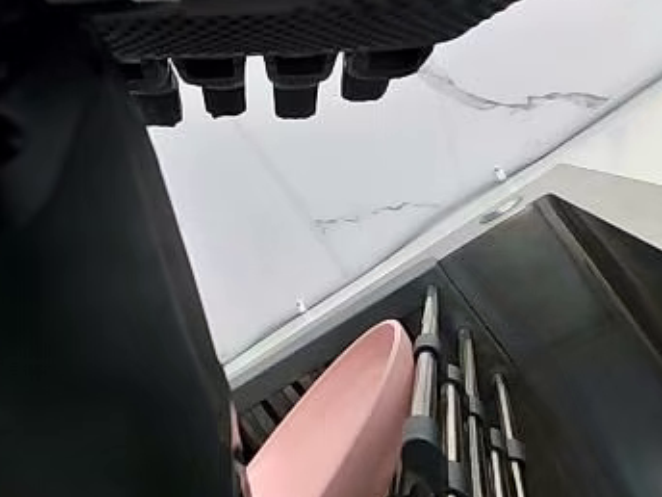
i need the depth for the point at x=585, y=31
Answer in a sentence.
The camera is separated from the point at x=585, y=31 by 17.9 in.
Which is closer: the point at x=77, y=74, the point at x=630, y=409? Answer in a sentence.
Comparing how far the point at x=77, y=74 and the point at x=630, y=409 are from the camera, the nearer is the point at x=77, y=74.
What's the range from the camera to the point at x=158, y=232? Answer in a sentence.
From where the picture was taken, the point at x=158, y=232 is about 2.4 in away.
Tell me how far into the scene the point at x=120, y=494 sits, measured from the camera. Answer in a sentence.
In this image, the depth of the point at x=120, y=494 is roughly 2.4 in.
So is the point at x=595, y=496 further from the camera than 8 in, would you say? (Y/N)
Y
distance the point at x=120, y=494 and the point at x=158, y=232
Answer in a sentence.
The actual distance between the point at x=120, y=494 and the point at x=158, y=232 is close to 1.1 in.
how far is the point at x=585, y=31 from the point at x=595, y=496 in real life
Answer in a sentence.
The vector from the point at x=595, y=496 to the point at x=585, y=31 has a length of 12.6 in.
